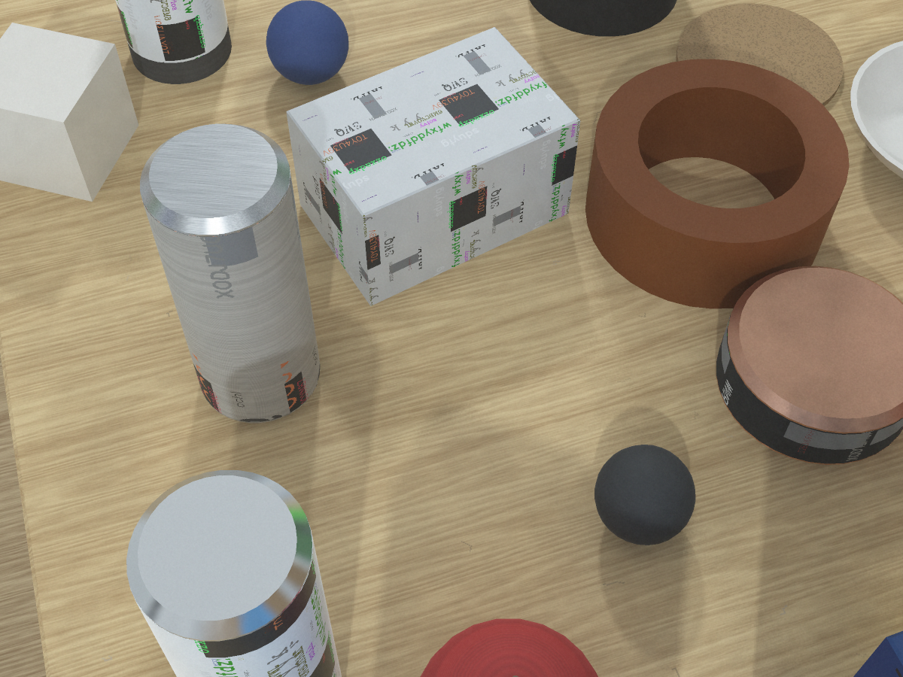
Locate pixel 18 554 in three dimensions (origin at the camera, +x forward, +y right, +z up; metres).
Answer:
(1.135, -0.409, -0.204)

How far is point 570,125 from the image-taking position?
53.4 cm

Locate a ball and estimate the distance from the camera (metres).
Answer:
[645, 494], 0.459 metres

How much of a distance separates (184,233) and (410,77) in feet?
0.576

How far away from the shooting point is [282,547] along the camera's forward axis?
341 mm

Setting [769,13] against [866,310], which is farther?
[769,13]

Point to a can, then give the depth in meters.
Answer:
(815, 365), 0.496 meters

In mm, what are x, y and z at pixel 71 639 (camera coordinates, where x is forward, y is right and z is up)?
(464, -147, -116)

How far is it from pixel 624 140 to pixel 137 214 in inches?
9.35

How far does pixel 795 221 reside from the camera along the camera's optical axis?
523 mm

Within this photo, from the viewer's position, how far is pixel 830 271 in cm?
52.4

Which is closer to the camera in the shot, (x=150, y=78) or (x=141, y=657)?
(x=141, y=657)

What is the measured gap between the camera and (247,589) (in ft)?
1.094

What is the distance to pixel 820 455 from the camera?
499mm

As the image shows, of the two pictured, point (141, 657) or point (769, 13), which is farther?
point (769, 13)

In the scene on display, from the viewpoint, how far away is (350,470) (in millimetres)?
507

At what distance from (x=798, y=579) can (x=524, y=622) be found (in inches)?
5.10

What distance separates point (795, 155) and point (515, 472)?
0.666ft

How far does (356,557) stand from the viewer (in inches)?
19.05
